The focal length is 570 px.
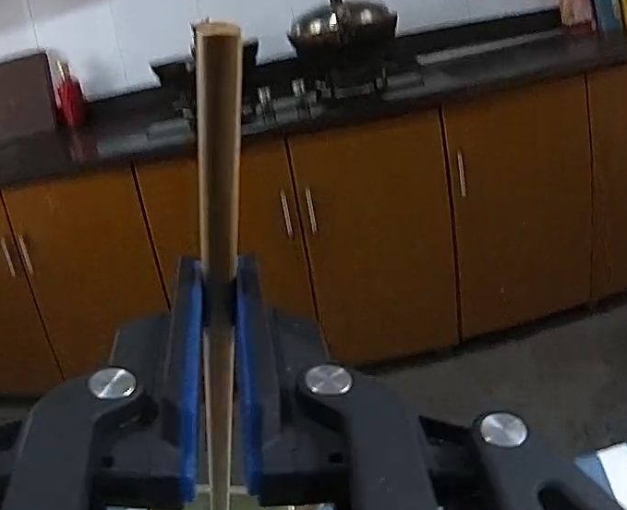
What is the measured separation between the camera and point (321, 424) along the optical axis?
8.3cm

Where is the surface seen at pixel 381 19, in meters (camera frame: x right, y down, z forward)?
(0.198, -0.618, 1.426)

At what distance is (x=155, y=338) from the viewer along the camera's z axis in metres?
0.096

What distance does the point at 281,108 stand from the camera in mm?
1390

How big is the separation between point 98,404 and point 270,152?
128.9 cm

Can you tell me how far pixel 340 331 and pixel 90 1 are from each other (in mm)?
1339

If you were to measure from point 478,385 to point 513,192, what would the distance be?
0.516m

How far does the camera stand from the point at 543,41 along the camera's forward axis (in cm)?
162.7

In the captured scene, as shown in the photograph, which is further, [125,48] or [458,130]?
[125,48]

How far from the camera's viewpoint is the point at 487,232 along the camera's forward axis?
145.3 centimetres

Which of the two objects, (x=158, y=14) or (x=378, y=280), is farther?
(x=158, y=14)

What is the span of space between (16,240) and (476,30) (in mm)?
1587

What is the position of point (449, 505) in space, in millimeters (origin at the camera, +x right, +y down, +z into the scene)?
(21, 38, 78)

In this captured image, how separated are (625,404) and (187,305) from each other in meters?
1.457

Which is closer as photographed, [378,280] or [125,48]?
[378,280]

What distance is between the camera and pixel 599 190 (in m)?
1.432

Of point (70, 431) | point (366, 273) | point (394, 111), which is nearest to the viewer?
point (70, 431)

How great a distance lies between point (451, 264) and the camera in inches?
58.41

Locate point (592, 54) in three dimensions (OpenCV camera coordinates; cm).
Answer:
(76.4, -48.0, 131.7)

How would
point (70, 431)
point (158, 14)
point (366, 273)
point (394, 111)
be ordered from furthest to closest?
1. point (158, 14)
2. point (366, 273)
3. point (394, 111)
4. point (70, 431)

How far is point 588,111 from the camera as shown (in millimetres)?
1343

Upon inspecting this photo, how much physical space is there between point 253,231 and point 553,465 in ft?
4.440

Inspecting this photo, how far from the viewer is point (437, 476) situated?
78 mm
